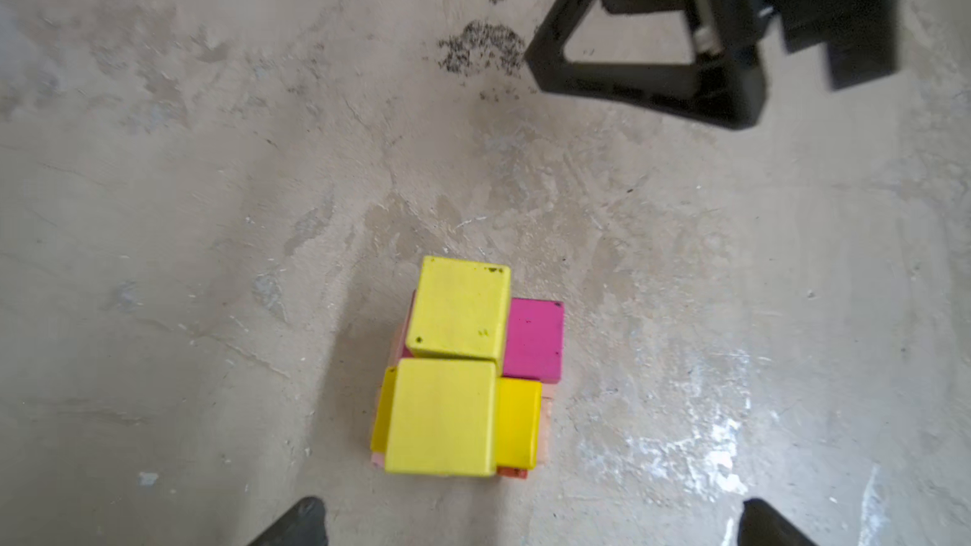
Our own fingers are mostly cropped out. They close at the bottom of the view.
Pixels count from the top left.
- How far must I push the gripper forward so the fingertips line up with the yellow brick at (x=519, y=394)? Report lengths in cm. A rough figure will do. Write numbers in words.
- six centimetres
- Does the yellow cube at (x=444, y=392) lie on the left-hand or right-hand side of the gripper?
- left
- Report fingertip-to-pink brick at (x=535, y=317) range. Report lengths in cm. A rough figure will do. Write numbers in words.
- eight centimetres
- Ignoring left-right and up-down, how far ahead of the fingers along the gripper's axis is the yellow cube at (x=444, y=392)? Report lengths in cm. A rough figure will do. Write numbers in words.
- four centimetres
